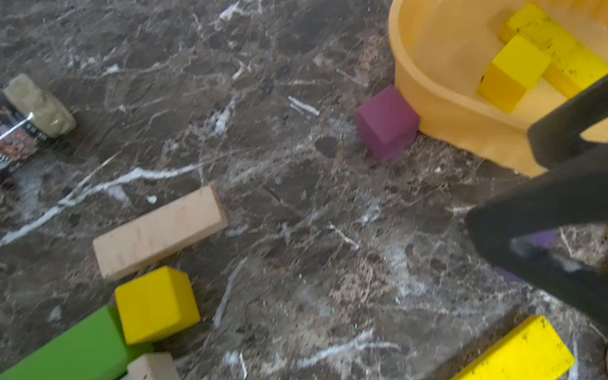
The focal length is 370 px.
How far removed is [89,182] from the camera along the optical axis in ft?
0.907

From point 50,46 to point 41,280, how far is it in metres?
0.168

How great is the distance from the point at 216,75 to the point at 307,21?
0.267ft

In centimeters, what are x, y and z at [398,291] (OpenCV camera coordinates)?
(6.1, 5.9, 22.7)

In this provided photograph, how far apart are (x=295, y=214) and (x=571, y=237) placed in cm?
18.4

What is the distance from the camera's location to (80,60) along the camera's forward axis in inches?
12.23

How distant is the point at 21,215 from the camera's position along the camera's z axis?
275 millimetres

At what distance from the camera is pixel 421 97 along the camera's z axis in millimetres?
213

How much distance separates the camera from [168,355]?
0.755 feet

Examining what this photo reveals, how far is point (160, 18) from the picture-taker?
0.316 m

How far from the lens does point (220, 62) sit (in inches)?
11.68

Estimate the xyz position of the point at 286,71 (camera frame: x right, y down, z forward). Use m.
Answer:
(-0.011, -0.083, 0.288)

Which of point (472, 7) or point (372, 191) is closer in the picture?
point (372, 191)

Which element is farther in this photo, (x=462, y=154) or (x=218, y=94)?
(x=218, y=94)

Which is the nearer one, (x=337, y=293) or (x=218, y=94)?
(x=337, y=293)

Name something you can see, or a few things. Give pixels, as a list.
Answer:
- orange tub (411, 40)

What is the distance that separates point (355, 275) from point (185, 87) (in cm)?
17.9

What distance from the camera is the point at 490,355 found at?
0.644 ft
